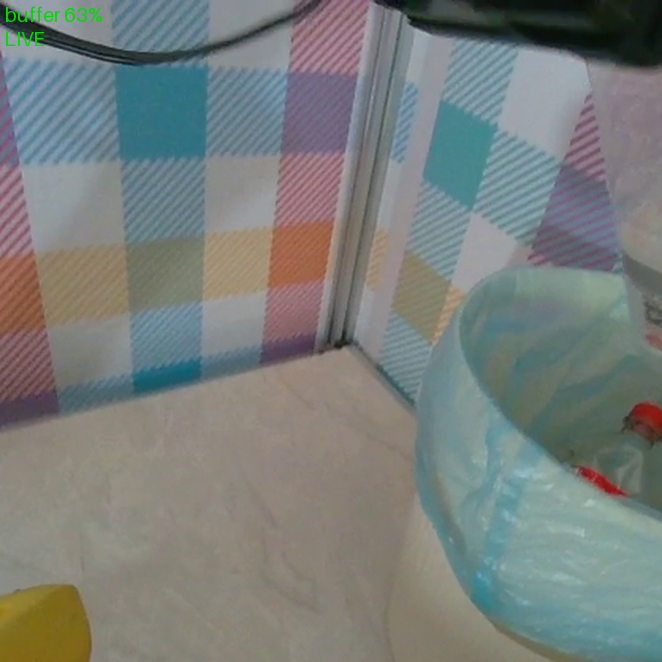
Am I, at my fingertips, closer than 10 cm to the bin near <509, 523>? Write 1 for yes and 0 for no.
0
